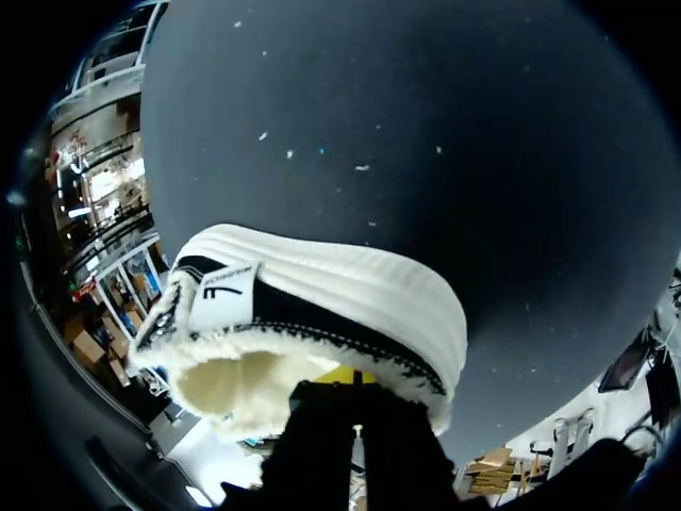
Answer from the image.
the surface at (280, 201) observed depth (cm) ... 11.0
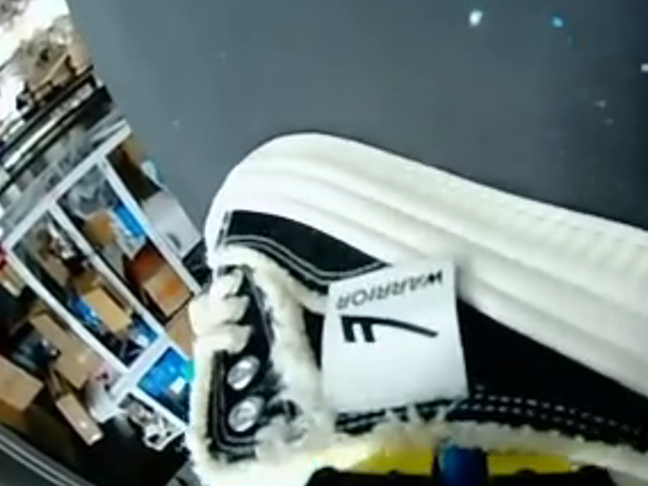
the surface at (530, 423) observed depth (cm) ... 7.8
